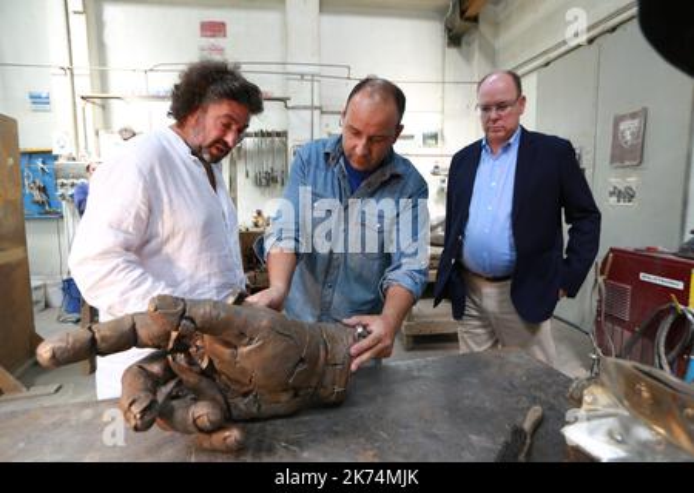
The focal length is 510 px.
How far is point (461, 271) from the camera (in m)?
1.92
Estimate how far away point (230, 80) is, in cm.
132.9
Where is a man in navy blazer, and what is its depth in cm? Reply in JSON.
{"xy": [512, 228], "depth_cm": 173.9}
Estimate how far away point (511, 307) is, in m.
1.81
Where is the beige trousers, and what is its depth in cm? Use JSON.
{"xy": [500, 322], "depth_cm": 183.7}
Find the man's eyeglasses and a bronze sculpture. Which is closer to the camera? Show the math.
Man's eyeglasses: pixel (495, 108), depth ≈ 177.5 cm
Bronze sculpture: pixel (213, 364), depth ≈ 99.3 cm
Depths: 99.3 < 177.5
Answer: bronze sculpture
